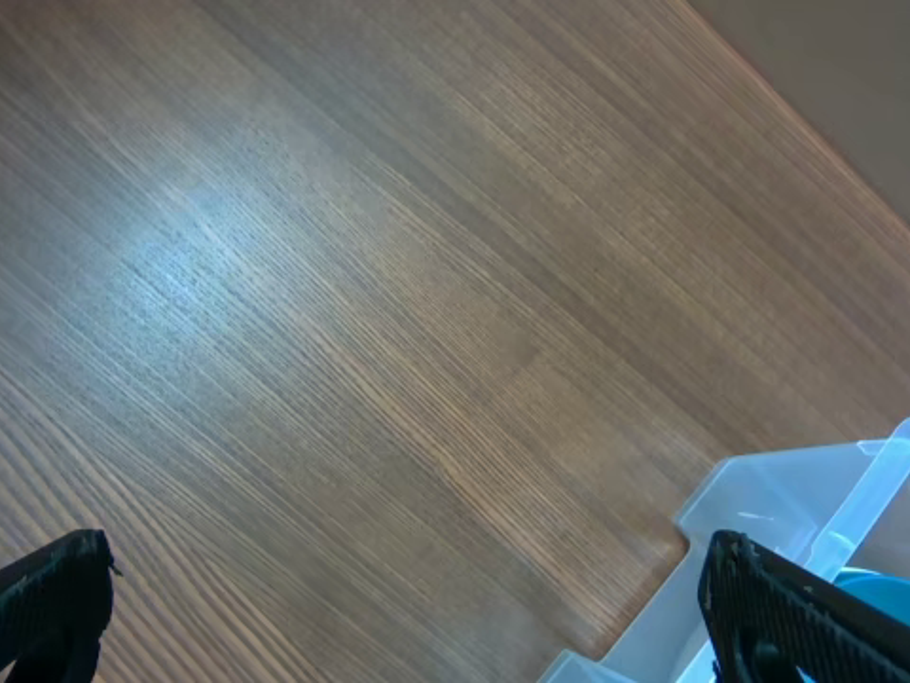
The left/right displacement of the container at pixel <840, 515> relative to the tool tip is 18.2 cm right.
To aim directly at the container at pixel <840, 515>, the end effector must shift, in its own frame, down.
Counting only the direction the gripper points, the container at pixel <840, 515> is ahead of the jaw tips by 12.9 cm.
